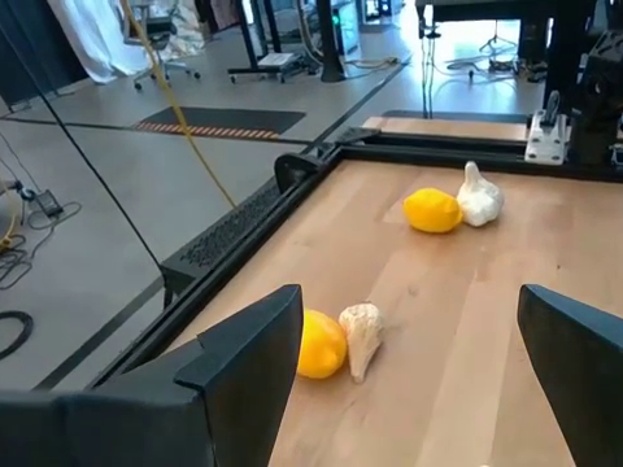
Direction to move the gripper sideways, away from the garlic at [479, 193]: left.
As viewed by the camera, the gripper fingers sit, relative to the lemon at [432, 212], on the left.
